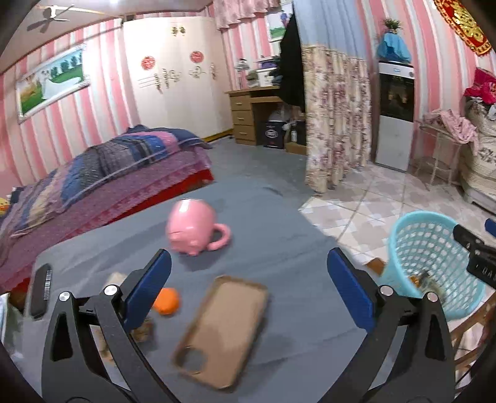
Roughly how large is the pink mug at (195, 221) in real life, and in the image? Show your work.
Physical size ≈ 8.8 cm
Opposite edges: (189, 198), (203, 251)
Size in the image = √((203 - 189)² + (251 - 198)²) = 55 px
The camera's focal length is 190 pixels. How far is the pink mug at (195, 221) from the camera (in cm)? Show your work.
Depth = focal length · physical size / size in the image = 190 · 8.8 / 55 = 30.4 cm
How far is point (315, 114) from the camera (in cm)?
95.2
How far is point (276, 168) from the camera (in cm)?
173.1
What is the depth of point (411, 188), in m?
1.151
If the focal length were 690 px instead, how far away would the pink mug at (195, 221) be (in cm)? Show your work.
Depth = focal length · physical size / size in the image = 690 · 8.8 / 55 = 110.4 cm
